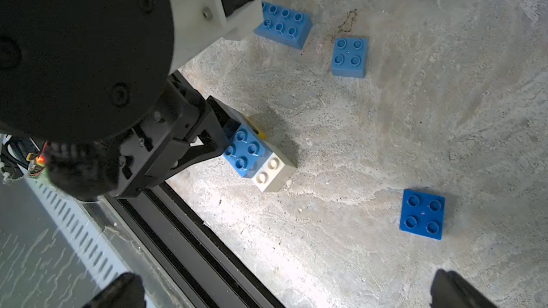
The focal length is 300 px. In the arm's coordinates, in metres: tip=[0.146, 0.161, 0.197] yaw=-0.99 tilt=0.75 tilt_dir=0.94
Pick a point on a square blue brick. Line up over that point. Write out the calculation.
Square blue brick: at (422, 216)
Going straight down, the gripper lands at: (349, 225)
Gap right in the image ≈ 0.061 m
Gap up in the image ≈ 0.010 m
Image right, in the arm's axes = (cos(yaw), sin(yaw)) = (cos(-0.99), sin(-0.99)) = (0.549, -0.836)
Image up, in the arm's axes = (-sin(yaw), cos(yaw)) = (0.836, 0.549)
Move = gap right * image right + gap up * image up = 0.061 * (0.549, -0.836) + 0.010 * (0.836, 0.549) = (0.042, -0.046) m
New position = tip + move = (0.146, 0.161) + (0.042, -0.046) = (0.188, 0.115) m
Distance to move = sqrt(0.042^2 + (-0.046)^2) = 0.062 m
Lined up to begin with (within 0.02 m)? 0.062 >= 0.02, so no
